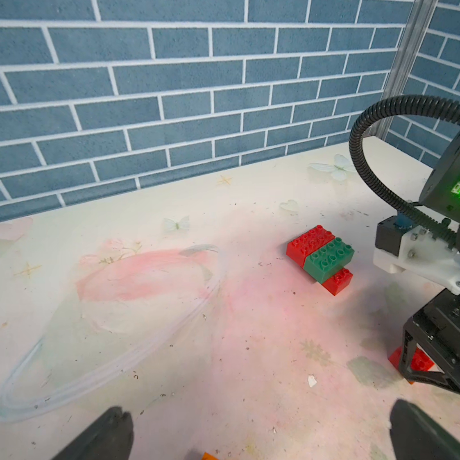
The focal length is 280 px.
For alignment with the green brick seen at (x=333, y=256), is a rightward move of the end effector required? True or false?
True
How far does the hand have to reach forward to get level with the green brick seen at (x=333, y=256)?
24.7 cm
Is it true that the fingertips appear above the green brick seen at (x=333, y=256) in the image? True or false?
False
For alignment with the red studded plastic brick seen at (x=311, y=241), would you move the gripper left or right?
Right
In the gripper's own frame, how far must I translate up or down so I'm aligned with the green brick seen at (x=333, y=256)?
Down 7.5 cm
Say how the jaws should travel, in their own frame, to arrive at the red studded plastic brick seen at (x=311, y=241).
Right 6.8 cm, down 6.5 cm, forward 27.1 cm
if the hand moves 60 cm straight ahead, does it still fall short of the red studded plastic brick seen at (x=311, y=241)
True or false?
False
